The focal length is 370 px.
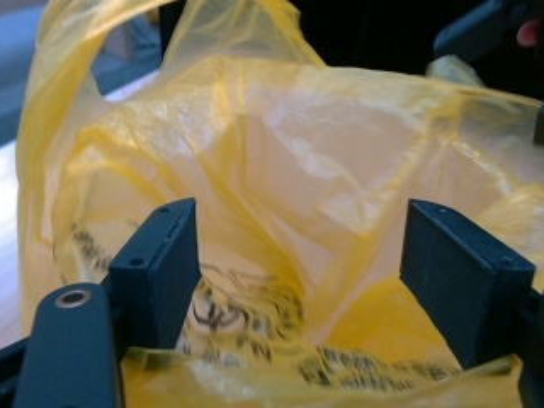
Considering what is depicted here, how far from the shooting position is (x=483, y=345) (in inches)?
2.73

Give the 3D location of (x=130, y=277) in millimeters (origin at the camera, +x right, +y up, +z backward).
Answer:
(-26, -14, -68)

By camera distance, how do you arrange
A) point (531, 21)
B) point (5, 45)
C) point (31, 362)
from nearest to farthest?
point (31, 362) → point (531, 21) → point (5, 45)

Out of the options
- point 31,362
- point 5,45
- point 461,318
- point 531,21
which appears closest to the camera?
point 31,362

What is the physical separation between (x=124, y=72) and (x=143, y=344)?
195.8cm

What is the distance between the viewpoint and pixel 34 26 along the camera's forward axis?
1.976 metres

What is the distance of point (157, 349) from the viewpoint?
0.070 m

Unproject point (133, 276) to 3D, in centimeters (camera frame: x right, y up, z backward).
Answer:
(-2.5, -1.3, -6.7)

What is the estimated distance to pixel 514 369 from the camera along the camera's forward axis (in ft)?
0.221

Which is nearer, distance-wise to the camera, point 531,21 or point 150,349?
point 150,349

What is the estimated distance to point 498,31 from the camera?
0.198m

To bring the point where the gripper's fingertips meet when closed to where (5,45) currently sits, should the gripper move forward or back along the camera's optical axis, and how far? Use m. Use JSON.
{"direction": "forward", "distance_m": 1.688}

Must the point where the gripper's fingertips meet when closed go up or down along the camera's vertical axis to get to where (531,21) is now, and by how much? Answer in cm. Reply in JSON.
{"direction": "up", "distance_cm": 10.8}

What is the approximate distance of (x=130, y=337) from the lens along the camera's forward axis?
70mm

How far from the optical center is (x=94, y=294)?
0.218 ft

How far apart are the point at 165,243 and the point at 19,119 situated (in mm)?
1683

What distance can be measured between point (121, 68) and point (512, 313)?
201.9 centimetres

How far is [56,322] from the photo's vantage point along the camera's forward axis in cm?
6.0

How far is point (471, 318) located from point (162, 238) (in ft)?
0.208

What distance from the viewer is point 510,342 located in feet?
0.228

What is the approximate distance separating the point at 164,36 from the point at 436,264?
1657mm

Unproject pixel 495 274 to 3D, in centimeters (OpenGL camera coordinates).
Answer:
(4.0, -1.3, -6.6)

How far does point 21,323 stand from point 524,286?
0.918 feet

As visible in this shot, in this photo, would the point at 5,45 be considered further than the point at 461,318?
Yes

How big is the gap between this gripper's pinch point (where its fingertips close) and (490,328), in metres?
0.057

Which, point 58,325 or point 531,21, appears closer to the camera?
point 58,325

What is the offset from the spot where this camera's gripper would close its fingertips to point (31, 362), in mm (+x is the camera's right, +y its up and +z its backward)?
(-43, -15, 62)
